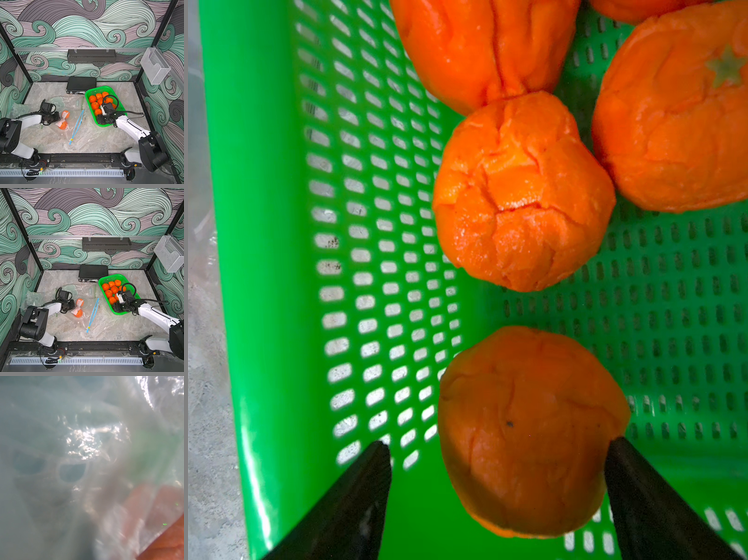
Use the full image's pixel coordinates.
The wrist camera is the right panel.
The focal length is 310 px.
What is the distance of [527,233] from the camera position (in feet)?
0.32

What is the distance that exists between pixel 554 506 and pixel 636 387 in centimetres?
7.1

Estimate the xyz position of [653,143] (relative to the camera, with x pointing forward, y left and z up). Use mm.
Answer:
(89, -55, 38)

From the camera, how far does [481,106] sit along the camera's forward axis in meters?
0.11

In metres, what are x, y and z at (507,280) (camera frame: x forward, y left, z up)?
(0.105, -0.014, 0.000)

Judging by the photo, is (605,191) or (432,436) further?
(432,436)

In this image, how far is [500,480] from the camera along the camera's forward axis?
0.09m

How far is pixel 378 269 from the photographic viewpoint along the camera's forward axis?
0.11 metres

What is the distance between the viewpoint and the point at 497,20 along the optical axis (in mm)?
97

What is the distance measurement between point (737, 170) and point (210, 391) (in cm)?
29.8

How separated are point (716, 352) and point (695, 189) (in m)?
0.07

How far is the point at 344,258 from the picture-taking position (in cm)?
9.9

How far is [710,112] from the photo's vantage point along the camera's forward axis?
81 millimetres

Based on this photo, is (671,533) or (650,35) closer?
(671,533)

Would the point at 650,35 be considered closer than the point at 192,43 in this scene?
Yes

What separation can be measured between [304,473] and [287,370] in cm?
2.5

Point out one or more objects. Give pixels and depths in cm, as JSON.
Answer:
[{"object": "loose orange", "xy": [524, 426], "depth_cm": 9.1}]

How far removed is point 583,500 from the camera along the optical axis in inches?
3.48
